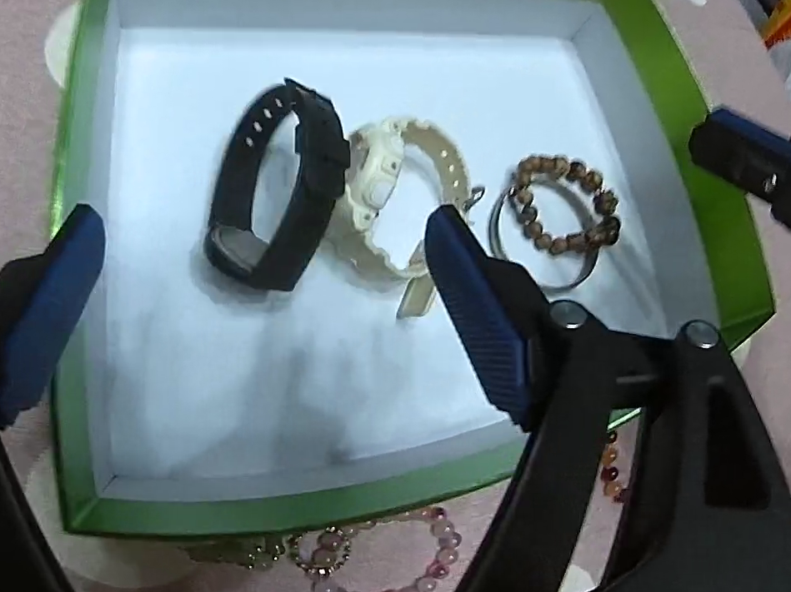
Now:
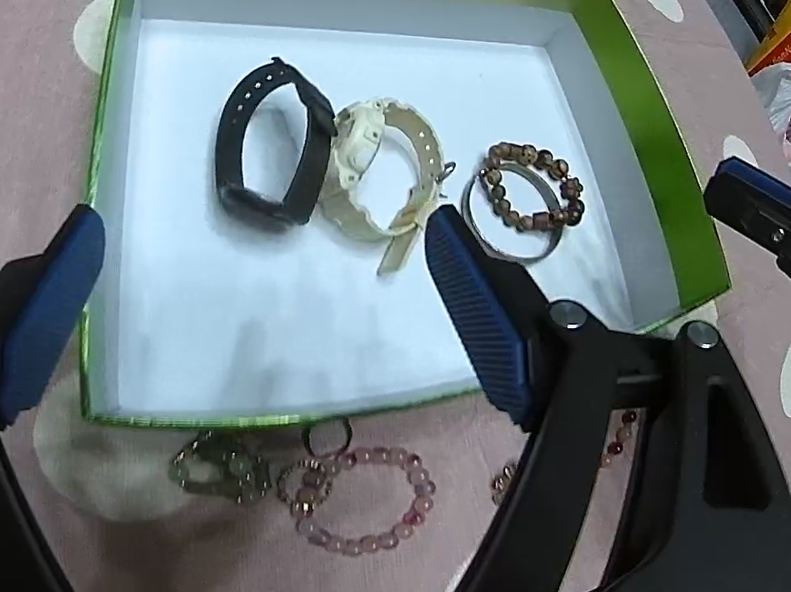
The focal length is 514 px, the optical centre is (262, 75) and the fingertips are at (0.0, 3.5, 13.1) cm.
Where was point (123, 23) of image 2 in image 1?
[92, 35]
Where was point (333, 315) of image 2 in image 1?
[348, 366]
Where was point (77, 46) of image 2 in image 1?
[50, 63]
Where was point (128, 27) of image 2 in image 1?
[101, 39]
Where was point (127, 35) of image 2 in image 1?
[99, 48]
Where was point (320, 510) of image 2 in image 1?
[338, 571]
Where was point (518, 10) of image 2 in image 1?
[542, 1]
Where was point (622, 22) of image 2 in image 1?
[659, 14]
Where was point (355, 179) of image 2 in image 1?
[371, 217]
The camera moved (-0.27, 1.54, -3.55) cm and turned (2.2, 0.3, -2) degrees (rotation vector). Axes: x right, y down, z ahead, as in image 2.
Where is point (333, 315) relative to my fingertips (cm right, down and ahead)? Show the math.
In image 1: (348, 366)
Lens distortion: too large to triangulate
Depth by eye ~ 20.4 cm
Right of the camera ~ 3.1 cm
Down from the camera ~ 10.4 cm
Offset = (right, down, depth) - fingertips = (3.1, 10.4, 20.4) - (0.0, 3.5, 13.1) = (3.1, 6.9, 7.3) cm
If I closed now, would that point be between the fingertips? no
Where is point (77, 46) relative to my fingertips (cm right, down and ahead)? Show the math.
In image 1: (50, 63)
Lens distortion: too large to triangulate
Depth by eye ~ 26.7 cm
Right of the camera ~ -10.1 cm
Down from the camera ~ -1.6 cm
Offset = (right, down, depth) - fingertips = (-10.1, -1.6, 26.7) - (0.0, 3.5, 13.1) = (-10.1, -5.1, 13.6) cm
If I closed now, would that point be between the fingertips? no
